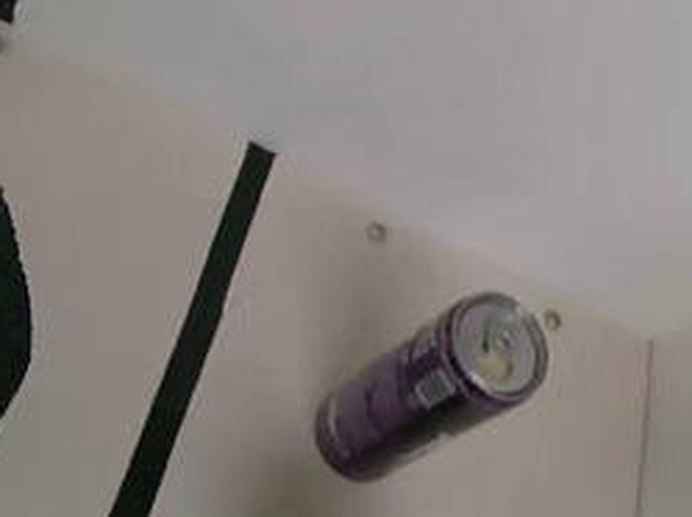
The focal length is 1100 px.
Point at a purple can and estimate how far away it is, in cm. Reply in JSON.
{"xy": [479, 359], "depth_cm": 51.8}
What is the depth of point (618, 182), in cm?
66.7
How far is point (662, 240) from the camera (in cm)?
70.3
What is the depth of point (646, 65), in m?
0.589
